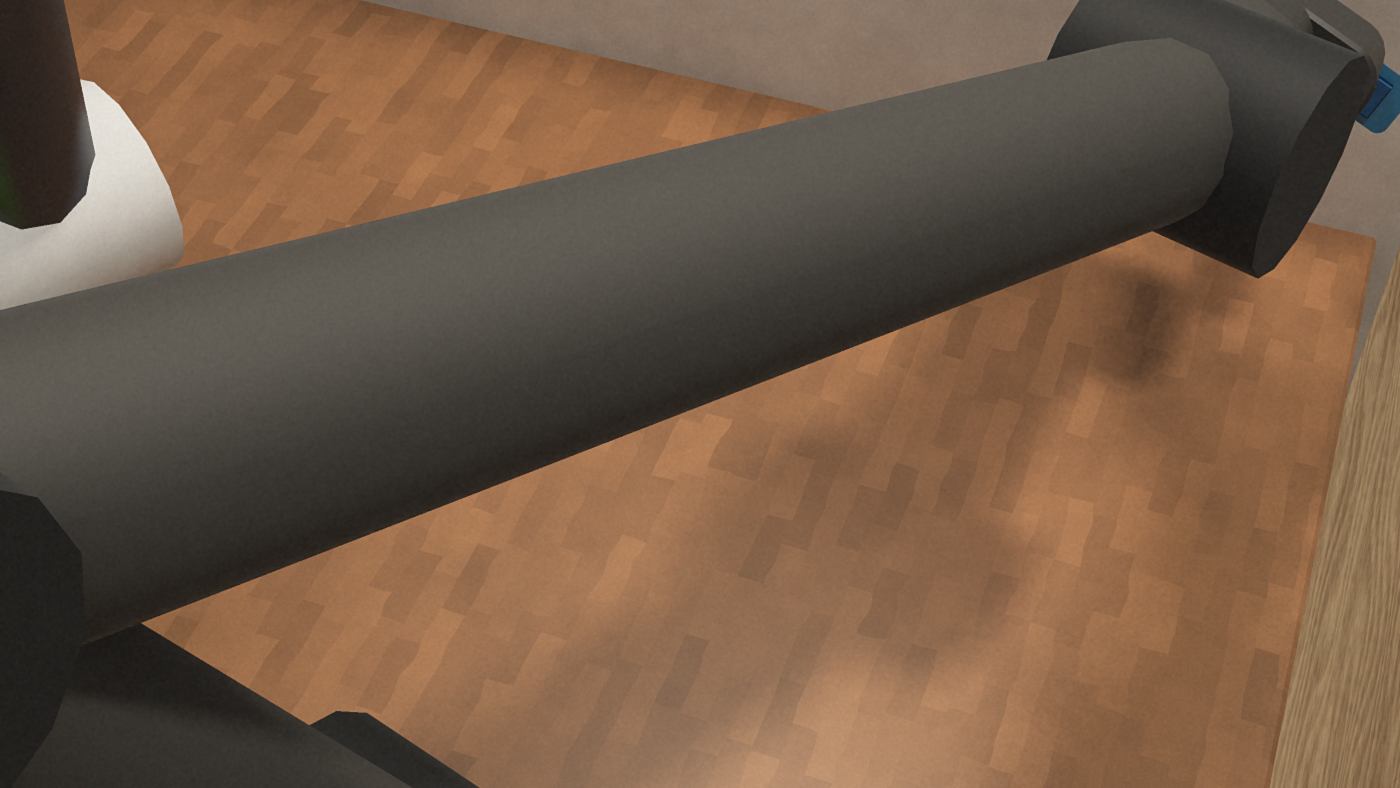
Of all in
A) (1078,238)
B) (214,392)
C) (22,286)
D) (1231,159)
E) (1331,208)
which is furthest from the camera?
(1331,208)

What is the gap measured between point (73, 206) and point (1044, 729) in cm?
38.6

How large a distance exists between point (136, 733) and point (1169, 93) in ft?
1.112

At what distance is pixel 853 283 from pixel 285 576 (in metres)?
0.394

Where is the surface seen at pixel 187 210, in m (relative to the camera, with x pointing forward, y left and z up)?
(0.923, 0.230, 0.082)

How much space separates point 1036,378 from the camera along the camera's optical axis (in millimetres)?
858

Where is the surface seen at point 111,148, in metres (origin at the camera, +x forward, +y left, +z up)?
(0.711, 0.204, 0.085)

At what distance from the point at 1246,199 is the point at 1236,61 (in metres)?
0.040

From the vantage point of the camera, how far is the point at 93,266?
0.713 meters

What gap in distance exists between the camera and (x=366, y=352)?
34.4 centimetres

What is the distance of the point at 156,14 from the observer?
102.5 centimetres

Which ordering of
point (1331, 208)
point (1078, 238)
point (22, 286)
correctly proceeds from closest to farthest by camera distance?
point (1078, 238) < point (22, 286) < point (1331, 208)

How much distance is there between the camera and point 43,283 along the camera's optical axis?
702 millimetres

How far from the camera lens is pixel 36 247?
2.283 ft

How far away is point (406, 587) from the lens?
30.58 inches

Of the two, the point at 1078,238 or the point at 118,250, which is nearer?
the point at 1078,238

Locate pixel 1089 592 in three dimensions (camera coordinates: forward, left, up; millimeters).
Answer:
(780, -148, -75)

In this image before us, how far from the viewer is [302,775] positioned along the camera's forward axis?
0.413m

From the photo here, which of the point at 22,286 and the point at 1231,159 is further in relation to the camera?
the point at 22,286

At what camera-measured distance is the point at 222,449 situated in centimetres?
32.0

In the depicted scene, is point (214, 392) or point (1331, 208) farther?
point (1331, 208)

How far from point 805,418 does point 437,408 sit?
19.45 inches

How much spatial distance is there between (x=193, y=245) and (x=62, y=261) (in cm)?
20.4
